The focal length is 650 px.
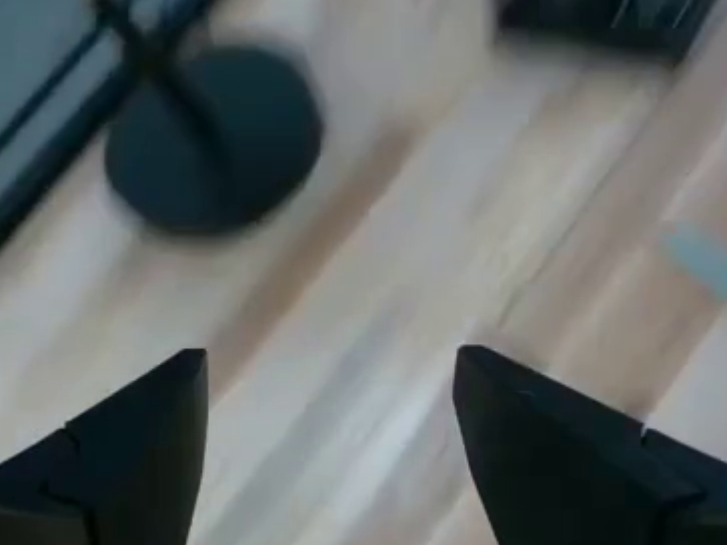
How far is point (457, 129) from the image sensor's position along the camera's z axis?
38.6cm

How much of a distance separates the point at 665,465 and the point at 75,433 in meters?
0.06

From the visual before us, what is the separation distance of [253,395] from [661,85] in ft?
0.90

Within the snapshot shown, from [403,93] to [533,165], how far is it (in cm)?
9.6

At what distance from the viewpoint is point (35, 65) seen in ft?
6.42

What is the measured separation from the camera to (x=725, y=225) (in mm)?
325

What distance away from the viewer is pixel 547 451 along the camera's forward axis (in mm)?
80

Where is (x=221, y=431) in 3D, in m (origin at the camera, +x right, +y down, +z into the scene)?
(-0.078, 0.087, 0.347)

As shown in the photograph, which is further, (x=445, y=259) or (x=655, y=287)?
(x=445, y=259)

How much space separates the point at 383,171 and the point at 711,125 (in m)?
0.17

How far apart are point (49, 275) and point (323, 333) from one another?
21.0 cm

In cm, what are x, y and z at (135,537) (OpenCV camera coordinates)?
(-2.4, 2.8, 6.7)

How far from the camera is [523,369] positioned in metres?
0.10

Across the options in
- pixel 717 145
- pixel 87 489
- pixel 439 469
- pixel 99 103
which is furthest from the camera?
pixel 99 103

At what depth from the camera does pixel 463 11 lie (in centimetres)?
42.1

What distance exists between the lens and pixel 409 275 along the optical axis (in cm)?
35.6

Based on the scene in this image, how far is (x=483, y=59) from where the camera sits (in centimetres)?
40.1

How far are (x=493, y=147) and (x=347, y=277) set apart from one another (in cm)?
11.0

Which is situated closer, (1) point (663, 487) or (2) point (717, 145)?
(1) point (663, 487)

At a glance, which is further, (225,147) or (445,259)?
(225,147)

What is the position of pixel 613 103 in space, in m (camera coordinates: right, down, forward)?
(0.133, -0.091, 0.367)

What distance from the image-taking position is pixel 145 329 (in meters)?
0.39

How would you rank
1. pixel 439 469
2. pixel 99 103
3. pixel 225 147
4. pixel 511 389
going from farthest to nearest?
pixel 99 103, pixel 225 147, pixel 439 469, pixel 511 389
